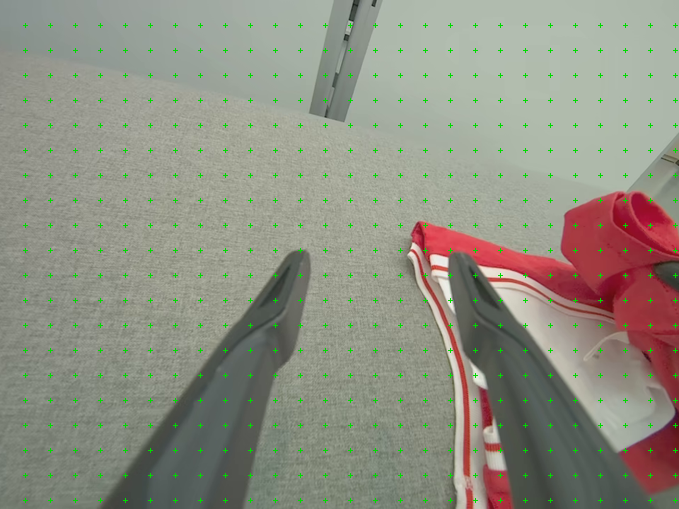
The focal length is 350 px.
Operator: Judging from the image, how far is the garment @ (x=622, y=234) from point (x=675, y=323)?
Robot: Looks like 1.9 inches.
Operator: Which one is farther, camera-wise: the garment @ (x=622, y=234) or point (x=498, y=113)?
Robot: Point (x=498, y=113) is further away.
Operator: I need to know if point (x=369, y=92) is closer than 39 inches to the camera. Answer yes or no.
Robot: Yes.
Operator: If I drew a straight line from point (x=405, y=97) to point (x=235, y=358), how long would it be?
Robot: Roughly 29.0 inches in a straight line.
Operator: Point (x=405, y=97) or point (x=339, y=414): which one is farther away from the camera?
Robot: Point (x=405, y=97) sits farther back.
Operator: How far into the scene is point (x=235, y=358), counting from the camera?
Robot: About 2.8 inches.
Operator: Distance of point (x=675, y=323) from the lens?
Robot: Roughly 5.9 inches.
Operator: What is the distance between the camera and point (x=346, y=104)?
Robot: 27.3 inches.
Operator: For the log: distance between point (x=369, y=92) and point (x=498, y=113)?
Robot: 12.5 inches
